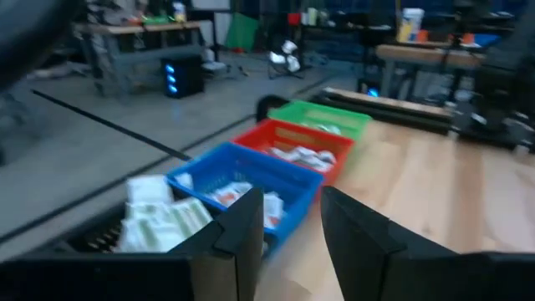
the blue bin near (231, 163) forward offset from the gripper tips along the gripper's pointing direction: 0.263 m.
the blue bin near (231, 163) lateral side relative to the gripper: Left.
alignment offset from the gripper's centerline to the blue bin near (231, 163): 0.065 m to the left, then 0.091 m down.
